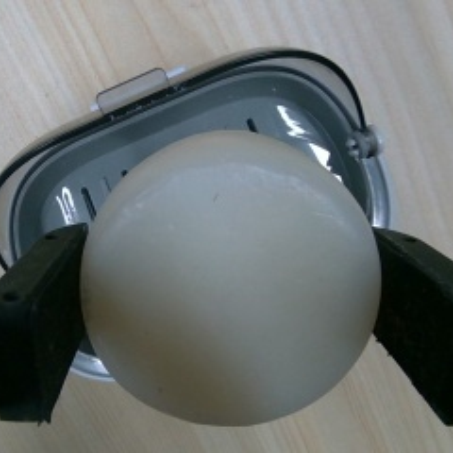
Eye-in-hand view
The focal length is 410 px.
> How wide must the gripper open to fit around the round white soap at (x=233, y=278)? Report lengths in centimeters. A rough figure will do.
6 cm
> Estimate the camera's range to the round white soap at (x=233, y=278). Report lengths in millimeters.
79 mm
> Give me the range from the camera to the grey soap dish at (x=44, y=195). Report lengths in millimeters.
149 mm
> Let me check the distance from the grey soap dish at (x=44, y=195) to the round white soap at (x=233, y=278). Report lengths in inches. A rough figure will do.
4 in
